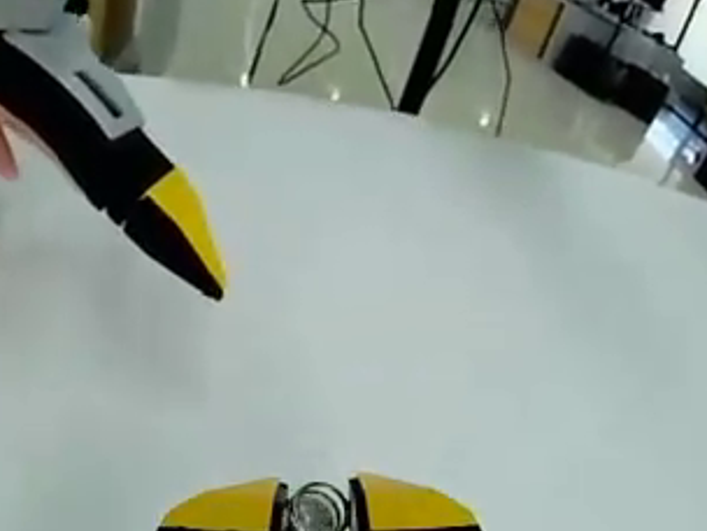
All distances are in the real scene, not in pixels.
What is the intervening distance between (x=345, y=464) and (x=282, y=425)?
0.030m

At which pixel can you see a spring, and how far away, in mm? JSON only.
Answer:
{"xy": [317, 515], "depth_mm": 115}

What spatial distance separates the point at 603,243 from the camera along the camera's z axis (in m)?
0.395

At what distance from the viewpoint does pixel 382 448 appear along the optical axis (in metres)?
0.197

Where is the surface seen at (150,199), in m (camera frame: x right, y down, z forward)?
(-0.070, -0.023, 0.159)

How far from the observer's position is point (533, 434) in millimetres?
223

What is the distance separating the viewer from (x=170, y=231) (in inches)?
6.43

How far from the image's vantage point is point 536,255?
13.55 inches

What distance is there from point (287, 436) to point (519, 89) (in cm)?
392.4

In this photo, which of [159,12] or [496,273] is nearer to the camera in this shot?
[496,273]

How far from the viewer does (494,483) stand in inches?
7.80

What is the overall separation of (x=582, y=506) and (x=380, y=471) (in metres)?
0.106

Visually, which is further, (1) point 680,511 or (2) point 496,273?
(2) point 496,273

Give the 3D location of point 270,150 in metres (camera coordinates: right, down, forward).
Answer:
(-0.059, -0.084, 0.347)

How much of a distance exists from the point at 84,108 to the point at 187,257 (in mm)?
67

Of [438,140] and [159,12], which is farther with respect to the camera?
[159,12]

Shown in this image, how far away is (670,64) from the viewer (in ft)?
13.307

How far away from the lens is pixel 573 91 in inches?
165.93
